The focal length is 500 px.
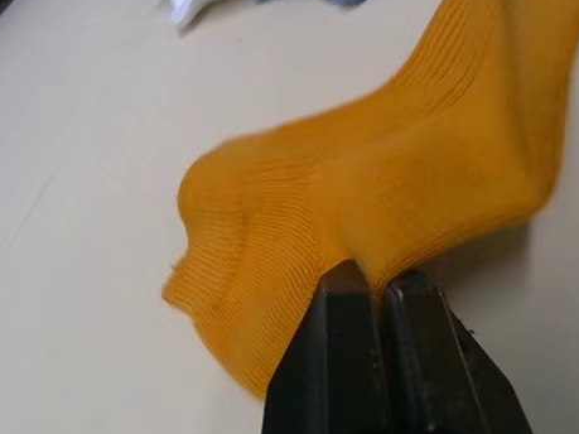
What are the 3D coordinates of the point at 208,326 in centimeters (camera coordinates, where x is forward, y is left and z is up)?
(12.9, 2.1, -2.8)

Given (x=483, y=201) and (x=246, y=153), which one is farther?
(x=246, y=153)

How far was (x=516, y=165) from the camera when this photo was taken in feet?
0.305

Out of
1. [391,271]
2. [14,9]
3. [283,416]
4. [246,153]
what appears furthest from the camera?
[14,9]

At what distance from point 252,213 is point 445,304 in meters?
0.068

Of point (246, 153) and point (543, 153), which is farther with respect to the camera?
point (246, 153)

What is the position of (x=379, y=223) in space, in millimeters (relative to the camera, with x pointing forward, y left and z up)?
(91, -16, -1)

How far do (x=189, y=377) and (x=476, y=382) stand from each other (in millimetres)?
91

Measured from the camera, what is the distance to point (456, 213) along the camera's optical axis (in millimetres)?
88

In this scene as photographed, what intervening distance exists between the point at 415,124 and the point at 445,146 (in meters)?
0.016

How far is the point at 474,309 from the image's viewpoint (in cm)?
10.0

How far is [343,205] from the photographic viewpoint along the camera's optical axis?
103 mm

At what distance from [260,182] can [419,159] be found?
0.046 metres

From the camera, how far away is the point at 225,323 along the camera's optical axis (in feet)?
0.408

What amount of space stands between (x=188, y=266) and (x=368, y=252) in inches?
2.63

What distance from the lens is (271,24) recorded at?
226 millimetres

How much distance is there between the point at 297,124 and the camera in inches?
5.48

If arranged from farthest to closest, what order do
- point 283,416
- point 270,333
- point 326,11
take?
point 326,11 → point 270,333 → point 283,416

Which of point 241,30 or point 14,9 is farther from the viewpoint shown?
point 14,9

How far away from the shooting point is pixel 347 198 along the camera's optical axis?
10.3cm

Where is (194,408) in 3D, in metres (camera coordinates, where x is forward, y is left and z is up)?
(0.129, 0.024, -0.049)

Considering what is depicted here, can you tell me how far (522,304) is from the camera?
9.8 cm

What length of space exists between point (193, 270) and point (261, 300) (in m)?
0.027
